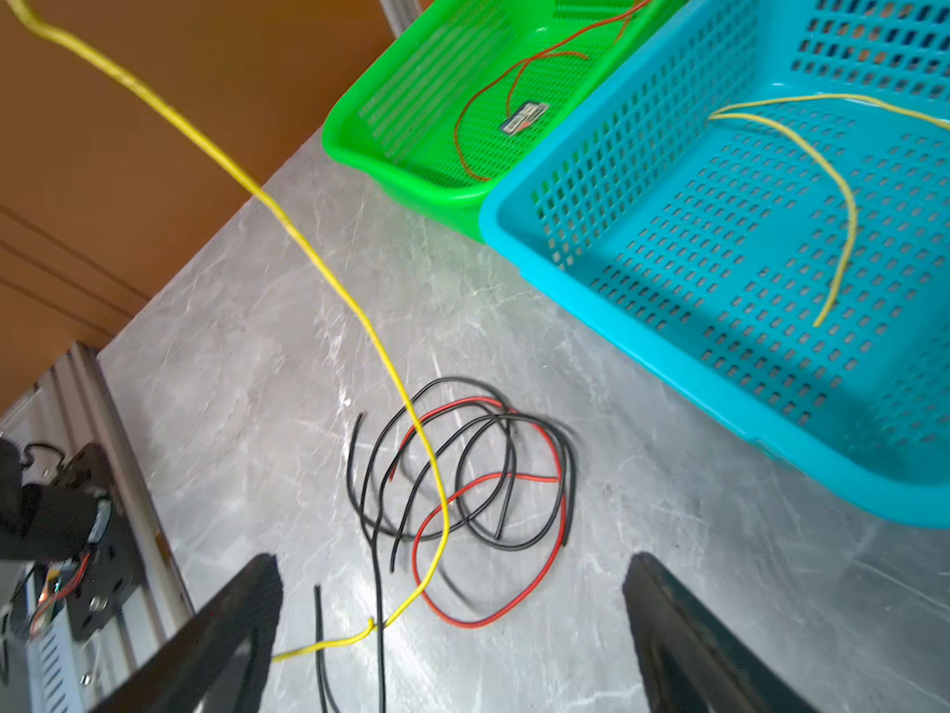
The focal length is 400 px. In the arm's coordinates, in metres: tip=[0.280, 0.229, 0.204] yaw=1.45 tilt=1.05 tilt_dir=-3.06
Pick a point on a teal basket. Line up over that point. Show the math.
Teal basket: at (671, 221)
Spot straight below the gripper: (561, 599)
Gap right in the image ≈ 0.127 m
Gap up in the image ≈ 0.260 m
Image right, in the arm's axes = (cos(yaw), sin(yaw)) = (cos(1.45), sin(1.45)) = (0.121, 0.993)
Image up, in the arm's axes = (-sin(yaw), cos(yaw)) = (-0.993, 0.121)
Move = gap right × image right + gap up × image up = 0.127 × (0.121, 0.993) + 0.260 × (-0.993, 0.121) = (-0.243, 0.158) m
Target = tip + move = (0.280, 0.229) + (-0.243, 0.158) = (0.037, 0.387) m
Length of the move = √((-0.243)² + 0.158²) = 0.290 m
Lined up already (within 0.02 m)? 0.290 ≥ 0.02, so no
